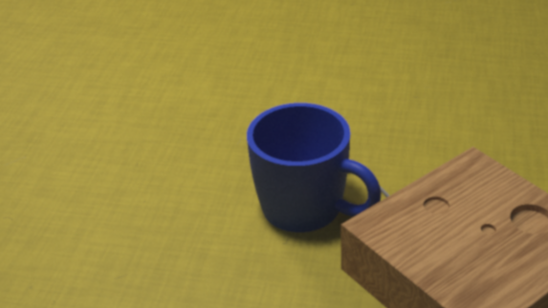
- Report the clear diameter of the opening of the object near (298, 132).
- 7.0 cm.
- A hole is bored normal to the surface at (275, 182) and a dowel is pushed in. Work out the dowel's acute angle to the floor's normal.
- 87°.
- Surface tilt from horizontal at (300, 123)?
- 88°.
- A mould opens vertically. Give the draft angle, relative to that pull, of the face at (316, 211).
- 8°.
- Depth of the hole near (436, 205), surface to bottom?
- 0.3 cm.
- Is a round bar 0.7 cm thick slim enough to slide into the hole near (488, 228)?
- Yes.
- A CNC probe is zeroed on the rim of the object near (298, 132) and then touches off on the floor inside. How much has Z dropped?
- 6.6 cm.
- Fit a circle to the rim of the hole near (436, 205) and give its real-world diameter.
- 1.9 cm.
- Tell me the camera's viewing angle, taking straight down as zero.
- 51°.
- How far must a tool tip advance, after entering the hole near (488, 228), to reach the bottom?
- 0.4 cm.
